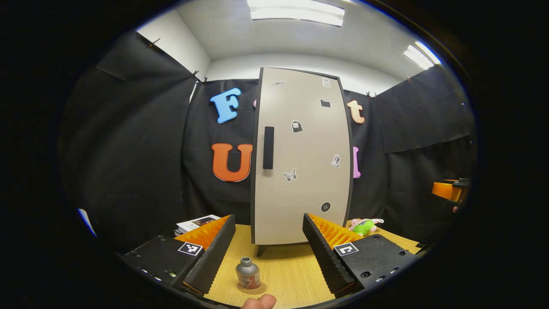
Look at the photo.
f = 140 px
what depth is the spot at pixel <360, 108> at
100.6 centimetres
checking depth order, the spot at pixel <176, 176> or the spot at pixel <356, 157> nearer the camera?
the spot at pixel <176, 176>
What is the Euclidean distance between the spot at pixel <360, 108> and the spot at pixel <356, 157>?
52.3 centimetres
